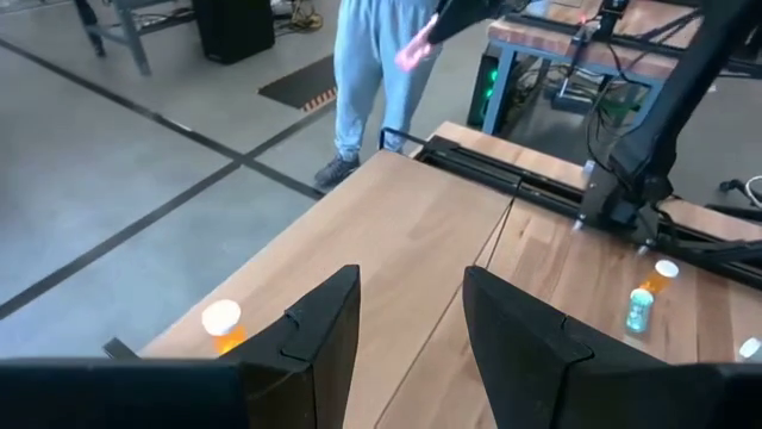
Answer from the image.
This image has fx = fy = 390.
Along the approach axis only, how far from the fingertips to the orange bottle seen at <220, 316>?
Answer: Estimated 0.143 metres.
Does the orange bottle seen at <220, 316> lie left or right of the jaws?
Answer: Looks like left.
